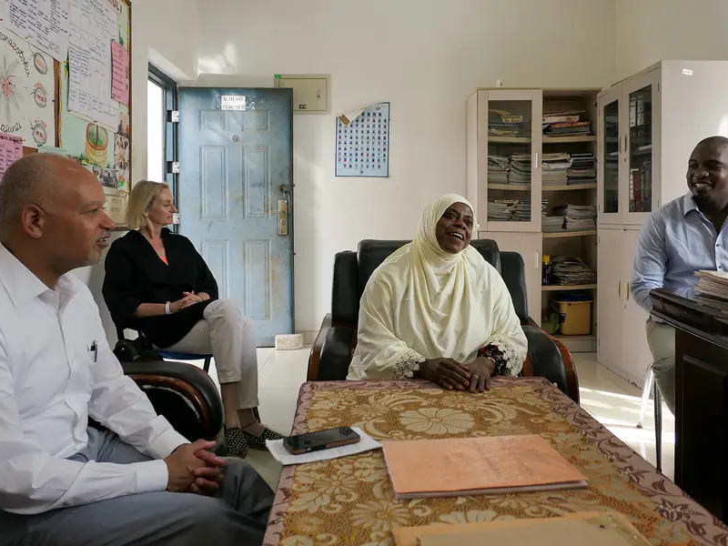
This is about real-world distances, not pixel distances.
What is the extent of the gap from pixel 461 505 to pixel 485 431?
343mm

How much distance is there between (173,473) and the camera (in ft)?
4.08

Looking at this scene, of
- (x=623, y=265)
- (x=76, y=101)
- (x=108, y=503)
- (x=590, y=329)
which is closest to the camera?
(x=108, y=503)

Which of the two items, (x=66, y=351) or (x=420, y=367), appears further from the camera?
(x=420, y=367)

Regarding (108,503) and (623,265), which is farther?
(623,265)

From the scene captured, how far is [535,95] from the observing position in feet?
14.0

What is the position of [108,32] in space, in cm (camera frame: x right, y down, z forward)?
(-126, -118, 294)

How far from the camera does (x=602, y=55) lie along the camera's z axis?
15.2ft

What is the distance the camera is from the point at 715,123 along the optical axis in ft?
10.5

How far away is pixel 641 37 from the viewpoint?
13.7ft

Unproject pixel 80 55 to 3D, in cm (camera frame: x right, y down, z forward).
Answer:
(-125, -96, 264)

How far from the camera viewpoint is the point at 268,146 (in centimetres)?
462

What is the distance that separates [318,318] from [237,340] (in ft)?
7.16

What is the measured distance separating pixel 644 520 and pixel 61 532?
3.23 ft

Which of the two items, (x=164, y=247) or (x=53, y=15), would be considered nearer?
(x=53, y=15)

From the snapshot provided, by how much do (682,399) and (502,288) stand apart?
2.44 ft

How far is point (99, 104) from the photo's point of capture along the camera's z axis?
285 cm

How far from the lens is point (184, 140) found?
4603 mm

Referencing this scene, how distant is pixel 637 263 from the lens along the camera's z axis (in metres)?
2.52

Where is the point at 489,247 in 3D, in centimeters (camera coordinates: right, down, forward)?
(55, -11, 259)

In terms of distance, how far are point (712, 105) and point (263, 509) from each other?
3.17 meters

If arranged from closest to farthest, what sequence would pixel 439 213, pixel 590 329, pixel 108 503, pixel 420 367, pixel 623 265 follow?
pixel 108 503
pixel 420 367
pixel 439 213
pixel 623 265
pixel 590 329

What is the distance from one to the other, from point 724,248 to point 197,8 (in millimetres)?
4063
